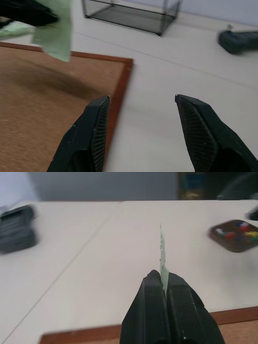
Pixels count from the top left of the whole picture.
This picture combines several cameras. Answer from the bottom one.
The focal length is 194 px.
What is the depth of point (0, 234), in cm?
42.8
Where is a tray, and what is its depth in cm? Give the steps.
Pixel: (215, 234)
Endpoints: (215, 225), (257, 245)
Size in pixels = sqrt((257 - 215)^2 + (245 - 225)^2) = 47 px
Physical size ≈ 8.9 cm
Distance from the camera = focal length * physical size / size in pixels = 194 * 8.9 / 47 = 36.7 cm
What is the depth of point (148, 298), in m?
0.07
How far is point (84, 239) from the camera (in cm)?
44.3
